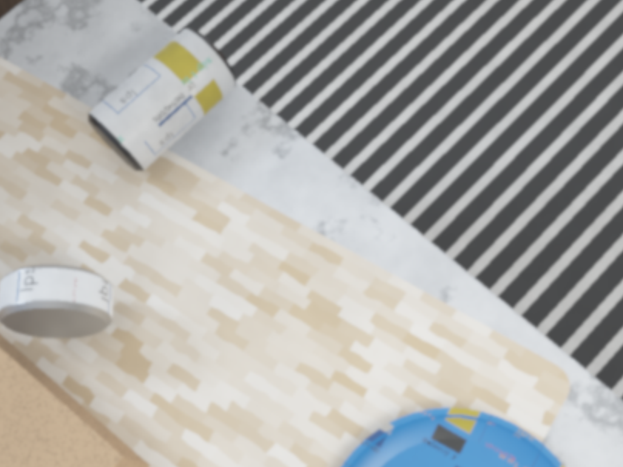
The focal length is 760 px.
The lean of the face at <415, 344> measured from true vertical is 90°.
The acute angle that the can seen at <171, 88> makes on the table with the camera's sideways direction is 45°.
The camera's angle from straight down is 26°.
